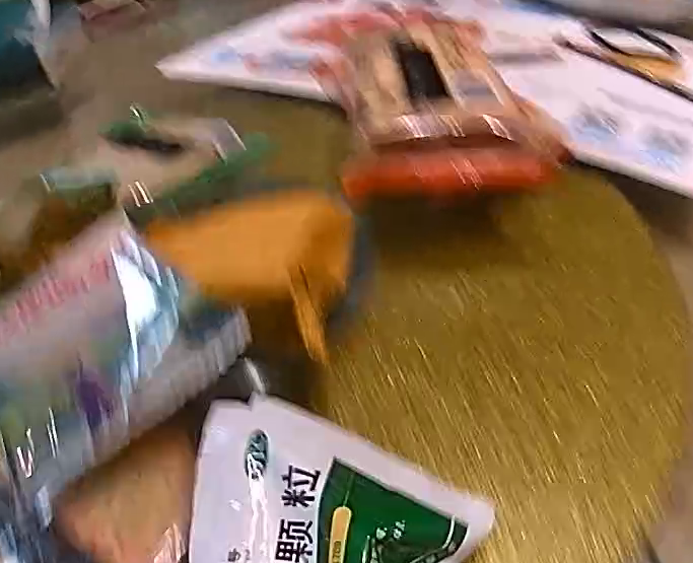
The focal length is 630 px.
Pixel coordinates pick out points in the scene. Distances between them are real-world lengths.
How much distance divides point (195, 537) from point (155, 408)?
0.100ft

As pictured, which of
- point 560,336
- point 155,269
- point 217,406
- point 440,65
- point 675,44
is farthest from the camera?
point 675,44

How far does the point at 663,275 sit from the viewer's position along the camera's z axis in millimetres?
199

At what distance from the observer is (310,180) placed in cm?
26.0

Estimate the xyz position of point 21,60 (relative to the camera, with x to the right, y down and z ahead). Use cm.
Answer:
(-22.6, -17.5, 39.3)

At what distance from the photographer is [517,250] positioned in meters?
0.21

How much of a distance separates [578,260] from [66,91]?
456mm

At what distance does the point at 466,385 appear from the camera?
17.4 cm

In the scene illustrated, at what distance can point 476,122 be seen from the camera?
8.05 inches

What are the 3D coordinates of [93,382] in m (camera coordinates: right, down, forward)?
(-0.059, 0.022, 0.137)

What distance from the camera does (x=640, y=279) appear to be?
199 millimetres

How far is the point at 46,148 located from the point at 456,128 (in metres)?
0.32

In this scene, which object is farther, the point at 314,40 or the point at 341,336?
the point at 314,40

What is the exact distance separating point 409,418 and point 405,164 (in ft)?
0.28

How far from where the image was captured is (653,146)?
254 mm

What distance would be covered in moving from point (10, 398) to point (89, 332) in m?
0.03

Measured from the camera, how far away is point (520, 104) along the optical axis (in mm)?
210

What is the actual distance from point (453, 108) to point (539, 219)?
0.05 metres

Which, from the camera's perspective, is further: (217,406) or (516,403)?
(516,403)

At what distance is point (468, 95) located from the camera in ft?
0.70

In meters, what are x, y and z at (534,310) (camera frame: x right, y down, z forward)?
(0.059, 0.007, 0.192)

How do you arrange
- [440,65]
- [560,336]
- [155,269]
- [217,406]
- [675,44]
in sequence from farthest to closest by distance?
[675,44] > [440,65] > [560,336] > [155,269] > [217,406]

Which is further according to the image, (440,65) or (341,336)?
(440,65)
